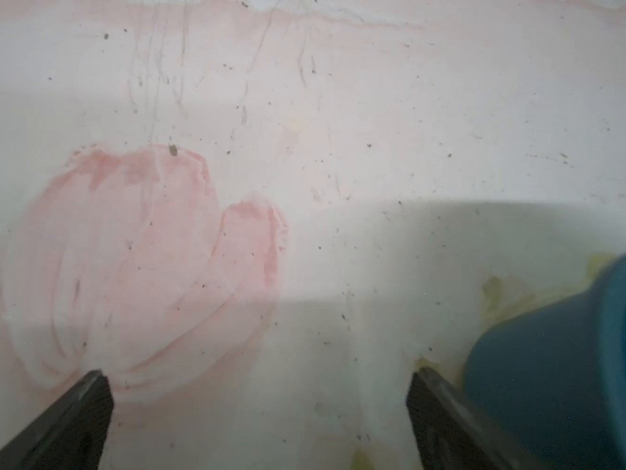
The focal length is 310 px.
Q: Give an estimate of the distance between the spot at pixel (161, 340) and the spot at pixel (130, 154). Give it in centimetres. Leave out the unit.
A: 8.3
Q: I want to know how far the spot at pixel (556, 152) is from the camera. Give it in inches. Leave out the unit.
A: 9.2
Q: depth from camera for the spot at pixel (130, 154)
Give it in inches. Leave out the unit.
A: 5.4
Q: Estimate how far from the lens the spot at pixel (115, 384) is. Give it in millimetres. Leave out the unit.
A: 104
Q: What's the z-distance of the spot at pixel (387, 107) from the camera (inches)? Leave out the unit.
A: 8.0
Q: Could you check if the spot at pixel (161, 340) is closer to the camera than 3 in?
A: No
